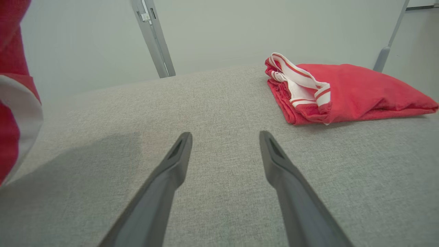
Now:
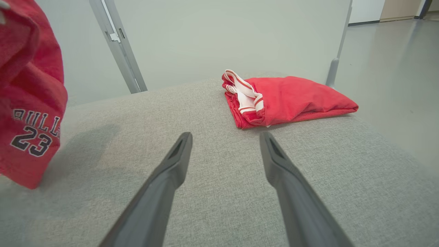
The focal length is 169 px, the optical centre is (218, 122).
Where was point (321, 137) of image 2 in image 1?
[396, 142]
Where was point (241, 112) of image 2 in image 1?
[294, 104]
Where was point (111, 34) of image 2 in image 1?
[143, 14]
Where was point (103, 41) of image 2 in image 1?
[134, 21]
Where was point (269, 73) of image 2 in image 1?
[316, 60]
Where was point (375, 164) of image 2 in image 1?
out of view
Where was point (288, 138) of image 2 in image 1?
[355, 141]
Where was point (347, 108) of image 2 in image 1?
[425, 107]
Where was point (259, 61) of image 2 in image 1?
[298, 46]
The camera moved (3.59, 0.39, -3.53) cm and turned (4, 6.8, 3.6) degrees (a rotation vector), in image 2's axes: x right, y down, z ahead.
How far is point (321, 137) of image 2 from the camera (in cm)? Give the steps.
In image 1: (396, 142)
Lens distortion: too large to triangulate
Depth by eye ≈ 24.6 cm
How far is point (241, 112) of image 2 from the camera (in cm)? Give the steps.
In image 1: (294, 104)
Lens distortion: small
Without the rotation = (294, 104) rotated by (-4, -6.8, -3.6) degrees = (270, 113)
Parallax in x = 270 - 241 = 29 px
Pixels from centre = 270 - 218 = 52 px
Depth = (focal length * move right - pixels from centre * move ahead) / parallax = (169 * 3.59 - 52 * (-3.53)) / 29 = (606.71 - (-183.56)) / 29 = 790.27 / 29 = 27.3 cm
